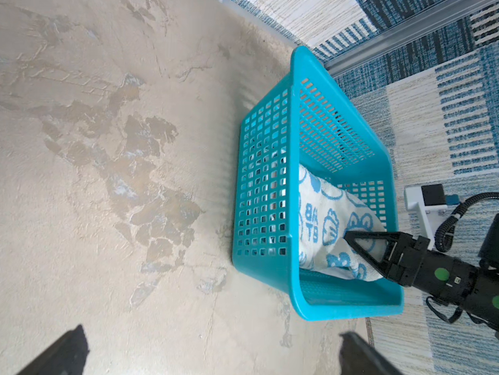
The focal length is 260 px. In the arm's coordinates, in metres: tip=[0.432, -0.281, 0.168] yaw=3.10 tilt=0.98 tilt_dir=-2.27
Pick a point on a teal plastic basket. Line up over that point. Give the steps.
Teal plastic basket: at (313, 133)
Going straight down, the gripper lands at: (77, 307)
Offset right in the image ≈ 0.291 m
Offset up in the image ≈ 0.214 m
Image right, in the arm's axes = (cos(yaw), sin(yaw)) = (cos(3.10), sin(3.10)) = (-0.999, 0.042)
Image up, in the arm's axes = (-sin(yaw), cos(yaw)) = (-0.042, -0.999)
Move = offset right × image right + offset up × image up = 0.291 × (-0.999, 0.042) + 0.214 × (-0.042, -0.999) = (-0.300, -0.202) m
New position = tip + move = (0.432, -0.281) + (-0.300, -0.202) = (0.132, -0.483) m
Length of the move = √((-0.300)² + (-0.202)²) = 0.362 m
Already lined up (within 0.02 m)? 0.362 ≥ 0.02, so no
